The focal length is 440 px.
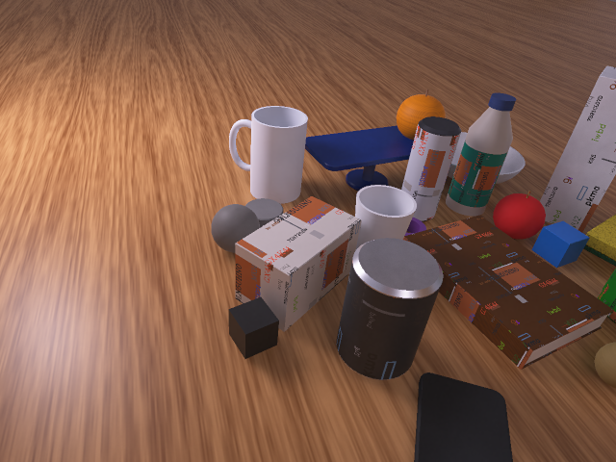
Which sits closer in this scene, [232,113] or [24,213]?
[24,213]

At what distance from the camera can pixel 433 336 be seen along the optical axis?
451 mm

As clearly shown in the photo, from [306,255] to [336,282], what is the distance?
9.0 cm

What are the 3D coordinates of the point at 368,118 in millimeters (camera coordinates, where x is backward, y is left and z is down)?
(-911, -122, -229)

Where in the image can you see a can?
(430, 164)

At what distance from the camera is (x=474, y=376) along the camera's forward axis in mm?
415

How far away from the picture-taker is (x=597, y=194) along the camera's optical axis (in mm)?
595

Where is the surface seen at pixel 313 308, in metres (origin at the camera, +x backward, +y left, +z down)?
(-0.465, -0.005, 0.081)

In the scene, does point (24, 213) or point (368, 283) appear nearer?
point (368, 283)

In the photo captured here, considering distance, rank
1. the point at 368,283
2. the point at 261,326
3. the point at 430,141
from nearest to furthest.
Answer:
the point at 368,283
the point at 261,326
the point at 430,141

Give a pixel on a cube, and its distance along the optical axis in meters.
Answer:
(253, 327), 0.392 meters

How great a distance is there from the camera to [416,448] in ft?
1.14

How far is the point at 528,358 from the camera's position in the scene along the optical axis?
426 mm

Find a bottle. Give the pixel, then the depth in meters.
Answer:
(482,158), 0.592 meters

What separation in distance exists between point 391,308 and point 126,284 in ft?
0.93

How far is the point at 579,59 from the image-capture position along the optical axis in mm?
1517

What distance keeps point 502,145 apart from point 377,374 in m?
0.36

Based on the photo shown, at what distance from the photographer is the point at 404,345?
14.65 inches

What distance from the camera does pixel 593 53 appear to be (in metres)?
1.61

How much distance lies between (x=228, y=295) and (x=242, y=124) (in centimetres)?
25.2
